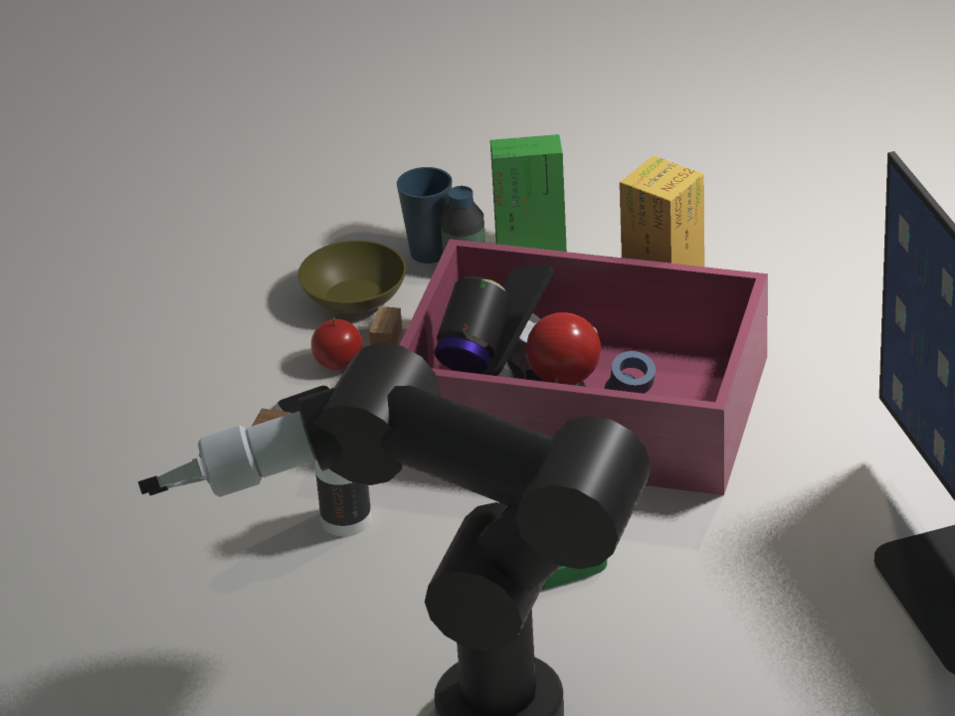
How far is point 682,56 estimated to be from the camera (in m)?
4.08

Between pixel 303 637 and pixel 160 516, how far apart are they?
0.27 meters

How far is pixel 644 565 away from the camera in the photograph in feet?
10.62

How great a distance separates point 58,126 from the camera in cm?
401.6

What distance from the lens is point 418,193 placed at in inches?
146.15

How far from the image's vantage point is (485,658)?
9.728 feet

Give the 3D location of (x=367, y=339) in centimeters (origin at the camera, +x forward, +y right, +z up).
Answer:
(359.4, -13.1, 2.2)

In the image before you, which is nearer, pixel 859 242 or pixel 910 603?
pixel 910 603

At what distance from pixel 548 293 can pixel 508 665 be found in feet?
2.25

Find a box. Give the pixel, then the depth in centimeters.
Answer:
[529, 192], 362.5 centimeters

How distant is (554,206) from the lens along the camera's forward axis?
3639mm

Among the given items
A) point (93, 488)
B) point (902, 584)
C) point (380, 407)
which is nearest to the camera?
point (380, 407)

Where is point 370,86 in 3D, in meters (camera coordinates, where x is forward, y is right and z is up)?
(4.058, -0.144, 0.367)

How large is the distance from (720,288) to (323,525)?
545mm

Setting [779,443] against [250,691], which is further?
[779,443]

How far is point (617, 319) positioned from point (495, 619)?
2.337ft

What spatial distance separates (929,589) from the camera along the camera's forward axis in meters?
3.17

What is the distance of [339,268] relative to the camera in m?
3.69
